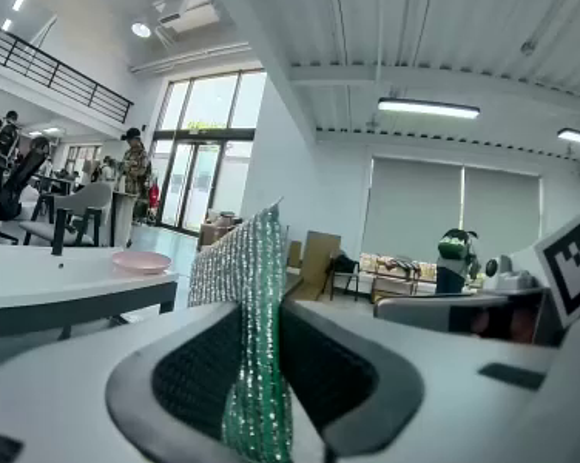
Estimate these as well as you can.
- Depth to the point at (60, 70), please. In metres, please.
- 3.02 m
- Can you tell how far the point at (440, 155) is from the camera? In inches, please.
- 146 in
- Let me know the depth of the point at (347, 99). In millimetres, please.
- 2915 mm
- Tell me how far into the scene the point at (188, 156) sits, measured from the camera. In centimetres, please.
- 522 cm
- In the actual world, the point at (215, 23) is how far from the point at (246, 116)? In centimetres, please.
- 246 cm
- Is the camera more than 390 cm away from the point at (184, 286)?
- no
